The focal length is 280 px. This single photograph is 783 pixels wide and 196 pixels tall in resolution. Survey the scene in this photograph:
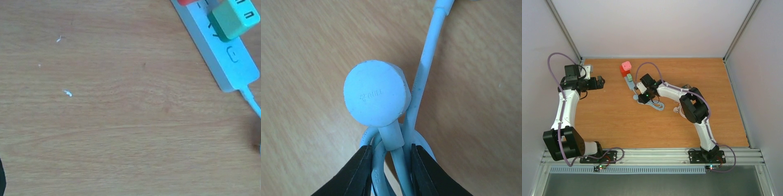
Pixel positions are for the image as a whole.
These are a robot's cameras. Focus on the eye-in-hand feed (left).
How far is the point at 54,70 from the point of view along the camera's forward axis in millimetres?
300

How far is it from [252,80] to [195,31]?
0.087 meters

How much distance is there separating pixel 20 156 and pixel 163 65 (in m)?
0.182

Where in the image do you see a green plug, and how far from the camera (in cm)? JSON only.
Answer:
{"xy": [235, 14], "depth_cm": 28.4}

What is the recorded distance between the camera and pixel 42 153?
283 millimetres

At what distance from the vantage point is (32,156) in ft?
0.922

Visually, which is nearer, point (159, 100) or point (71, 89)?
point (71, 89)

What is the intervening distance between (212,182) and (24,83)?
229mm

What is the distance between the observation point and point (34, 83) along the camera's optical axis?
0.293m

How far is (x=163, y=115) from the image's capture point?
1.046ft

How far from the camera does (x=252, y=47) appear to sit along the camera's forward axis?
364 mm

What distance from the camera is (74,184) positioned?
0.936 ft

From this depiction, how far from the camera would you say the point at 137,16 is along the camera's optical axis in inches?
13.15

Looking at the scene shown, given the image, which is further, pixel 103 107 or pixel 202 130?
pixel 202 130

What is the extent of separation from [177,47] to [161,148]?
0.122m

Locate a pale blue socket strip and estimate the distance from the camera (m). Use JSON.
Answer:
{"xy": [229, 56], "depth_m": 0.321}

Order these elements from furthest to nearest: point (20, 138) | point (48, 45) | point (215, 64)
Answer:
1. point (215, 64)
2. point (48, 45)
3. point (20, 138)

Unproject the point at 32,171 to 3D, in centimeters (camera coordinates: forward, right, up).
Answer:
(27.9, -9.4, -7.1)

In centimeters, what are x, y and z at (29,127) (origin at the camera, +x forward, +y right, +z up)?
(28.5, -10.1, -2.9)
